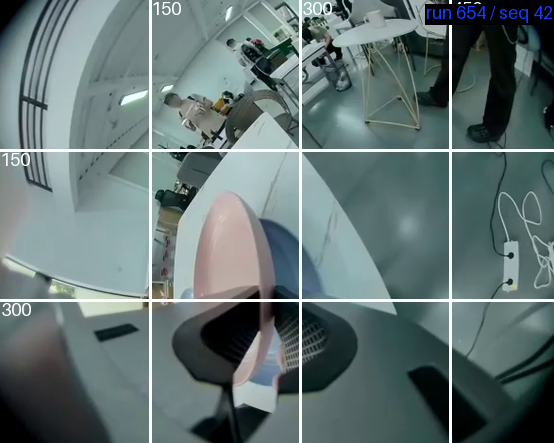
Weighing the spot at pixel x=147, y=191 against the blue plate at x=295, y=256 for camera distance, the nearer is the blue plate at x=295, y=256.
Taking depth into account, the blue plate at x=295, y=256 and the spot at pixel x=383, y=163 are 1023 mm apart.
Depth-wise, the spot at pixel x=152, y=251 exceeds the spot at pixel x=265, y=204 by 1454 mm.
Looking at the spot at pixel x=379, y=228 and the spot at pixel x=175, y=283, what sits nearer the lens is the spot at pixel x=175, y=283.
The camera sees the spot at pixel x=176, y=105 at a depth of 1310 mm.
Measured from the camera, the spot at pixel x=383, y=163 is 799 mm away.
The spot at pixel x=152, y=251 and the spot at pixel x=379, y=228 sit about 2730 mm from each other.
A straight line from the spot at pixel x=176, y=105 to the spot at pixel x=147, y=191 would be 2424 mm long.
